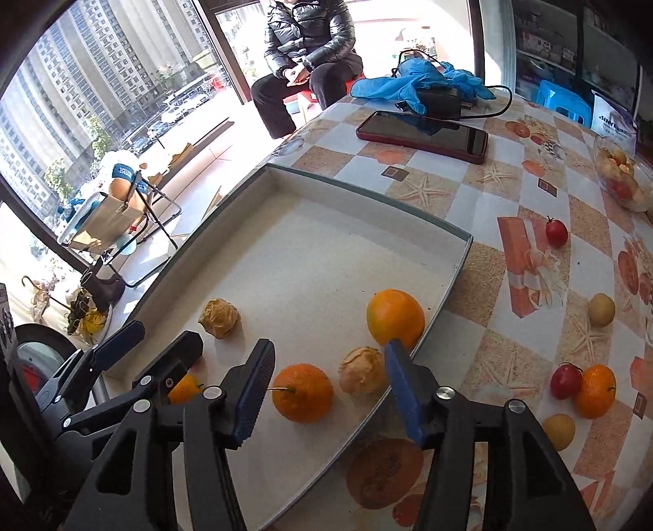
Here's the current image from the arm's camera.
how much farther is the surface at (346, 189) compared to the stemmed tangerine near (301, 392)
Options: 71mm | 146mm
71mm
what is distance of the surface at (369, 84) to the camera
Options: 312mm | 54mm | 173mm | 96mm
312mm
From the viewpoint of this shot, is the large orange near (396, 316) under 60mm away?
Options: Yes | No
No
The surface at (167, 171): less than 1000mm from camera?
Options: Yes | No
No
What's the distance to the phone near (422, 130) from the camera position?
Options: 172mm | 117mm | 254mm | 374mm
254mm
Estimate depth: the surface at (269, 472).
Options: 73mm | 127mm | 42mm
127mm
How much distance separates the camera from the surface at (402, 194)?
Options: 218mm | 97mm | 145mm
218mm
